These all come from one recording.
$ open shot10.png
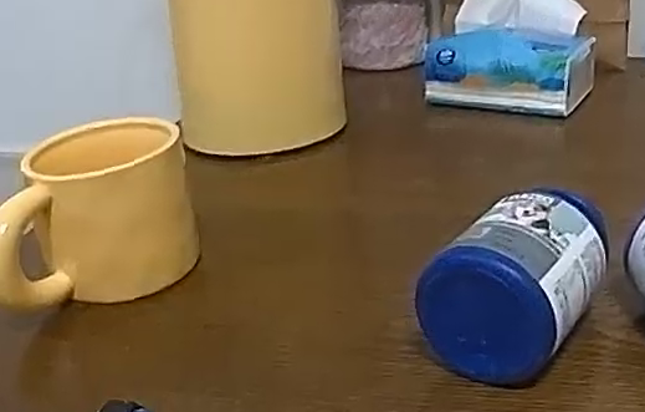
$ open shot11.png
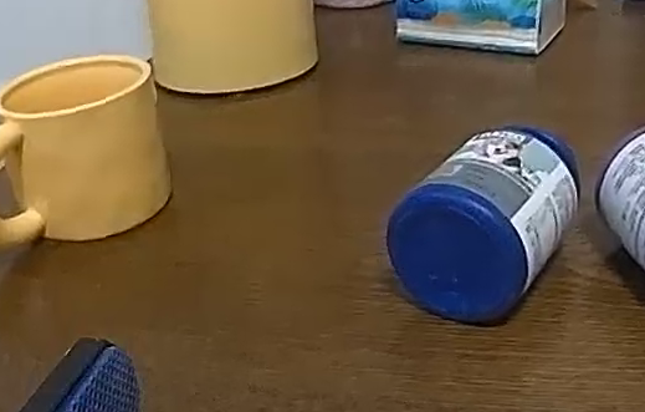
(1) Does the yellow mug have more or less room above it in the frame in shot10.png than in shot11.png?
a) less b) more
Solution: b
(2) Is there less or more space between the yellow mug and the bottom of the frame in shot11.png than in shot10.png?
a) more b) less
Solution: a
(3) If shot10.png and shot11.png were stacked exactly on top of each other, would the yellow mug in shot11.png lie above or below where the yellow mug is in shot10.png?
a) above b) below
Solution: a
